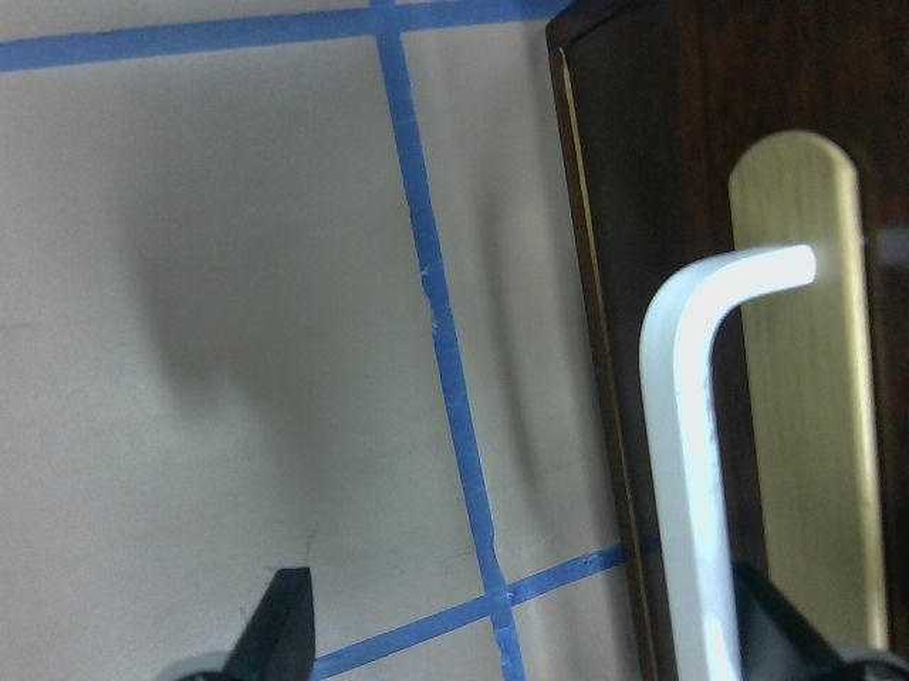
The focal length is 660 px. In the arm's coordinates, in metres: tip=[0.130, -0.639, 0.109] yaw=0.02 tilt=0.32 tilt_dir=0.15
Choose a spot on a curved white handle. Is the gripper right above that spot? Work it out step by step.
Curved white handle: at (689, 305)
Going straight down, the gripper lands at: (405, 466)
Offset right in the picture ≈ 0.031 m
Offset up in the picture ≈ 0.066 m
Picture right, in the arm's axes = (cos(yaw), sin(yaw)) = (cos(0.02), sin(0.02)) = (1.000, 0.020)
Picture up, in the arm's axes = (-sin(yaw), cos(yaw)) = (-0.020, 1.000)
Move = offset right · picture right + offset up · picture up = 0.031 · (1.000, 0.020) + 0.066 · (-0.020, 1.000) = (0.030, 0.067) m
New position = tip + move = (0.130, -0.639) + (0.030, 0.067) = (0.160, -0.572) m
Length of the move = √(0.030² + 0.067²) = 0.073 m
Lined up (within 0.02 m)? 0.073 ≥ 0.02, so no
